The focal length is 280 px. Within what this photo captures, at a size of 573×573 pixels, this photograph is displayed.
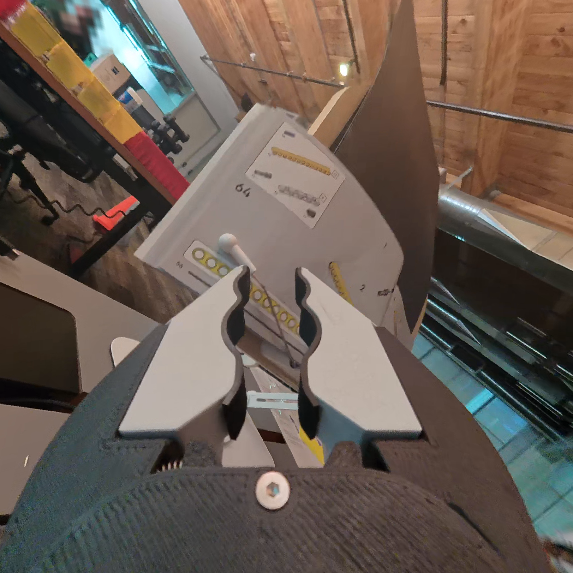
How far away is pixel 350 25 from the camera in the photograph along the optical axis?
3.295 metres

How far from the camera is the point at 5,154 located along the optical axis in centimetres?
157.1

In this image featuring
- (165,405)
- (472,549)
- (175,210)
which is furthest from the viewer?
(175,210)

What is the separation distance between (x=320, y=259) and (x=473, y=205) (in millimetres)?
3200

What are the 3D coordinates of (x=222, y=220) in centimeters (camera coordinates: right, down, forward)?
(-3.7, -3.7, 16.4)

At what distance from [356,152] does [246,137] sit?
0.297 ft

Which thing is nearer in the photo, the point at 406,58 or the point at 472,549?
the point at 472,549

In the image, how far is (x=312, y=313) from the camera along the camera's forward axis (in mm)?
100

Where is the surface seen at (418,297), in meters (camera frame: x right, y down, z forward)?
(0.173, 0.016, 0.383)

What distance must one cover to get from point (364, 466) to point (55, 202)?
2880mm

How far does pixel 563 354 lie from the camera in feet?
12.365

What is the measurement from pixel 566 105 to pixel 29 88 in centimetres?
344.9

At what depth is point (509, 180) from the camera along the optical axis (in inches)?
125.51

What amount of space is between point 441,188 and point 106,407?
349.9 centimetres

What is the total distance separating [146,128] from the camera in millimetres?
1722

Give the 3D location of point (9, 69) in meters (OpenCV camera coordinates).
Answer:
(-0.979, -0.763, 0.998)

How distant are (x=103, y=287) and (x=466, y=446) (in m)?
2.150

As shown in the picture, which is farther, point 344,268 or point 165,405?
point 344,268

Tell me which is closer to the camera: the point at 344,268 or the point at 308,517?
the point at 308,517

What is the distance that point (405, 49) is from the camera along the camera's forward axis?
0.329 meters

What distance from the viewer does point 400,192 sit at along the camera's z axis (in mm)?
295

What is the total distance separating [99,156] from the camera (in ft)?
4.259

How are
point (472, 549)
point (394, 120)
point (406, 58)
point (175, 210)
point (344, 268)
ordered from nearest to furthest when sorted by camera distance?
point (472, 549), point (175, 210), point (344, 268), point (394, 120), point (406, 58)
